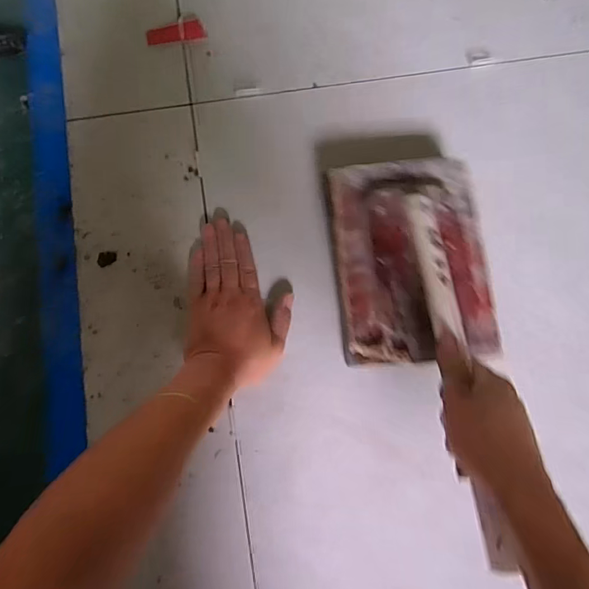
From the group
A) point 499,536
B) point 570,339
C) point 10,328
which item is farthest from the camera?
point 570,339

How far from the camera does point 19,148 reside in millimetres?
481

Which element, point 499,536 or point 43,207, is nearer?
point 499,536

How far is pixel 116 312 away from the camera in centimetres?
49.3

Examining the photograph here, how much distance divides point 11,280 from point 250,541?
1.263 ft

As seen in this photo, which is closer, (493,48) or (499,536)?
(499,536)

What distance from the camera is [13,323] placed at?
1.577 ft

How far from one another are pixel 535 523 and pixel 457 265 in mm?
220

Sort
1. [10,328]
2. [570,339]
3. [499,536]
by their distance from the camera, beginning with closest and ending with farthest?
[499,536] < [10,328] < [570,339]

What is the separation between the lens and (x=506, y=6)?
1.856 ft

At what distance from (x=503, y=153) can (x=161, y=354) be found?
47.4 cm

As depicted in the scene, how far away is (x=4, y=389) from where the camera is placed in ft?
1.57

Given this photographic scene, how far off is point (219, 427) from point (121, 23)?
512mm

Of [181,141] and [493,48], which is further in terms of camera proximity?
[493,48]

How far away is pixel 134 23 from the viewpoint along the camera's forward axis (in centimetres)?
50.3

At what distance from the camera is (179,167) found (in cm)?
50.5

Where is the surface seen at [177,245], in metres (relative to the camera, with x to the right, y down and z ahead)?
(-0.141, -0.062, 0.505)

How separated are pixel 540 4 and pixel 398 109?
252mm

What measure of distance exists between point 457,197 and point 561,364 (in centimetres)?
22.7

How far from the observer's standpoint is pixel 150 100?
1.656 ft

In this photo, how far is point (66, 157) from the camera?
1.607 ft

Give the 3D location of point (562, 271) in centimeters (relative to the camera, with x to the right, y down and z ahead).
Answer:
(31.0, -3.7, 56.1)

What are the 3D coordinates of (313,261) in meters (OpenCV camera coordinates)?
(0.019, -0.046, 0.528)
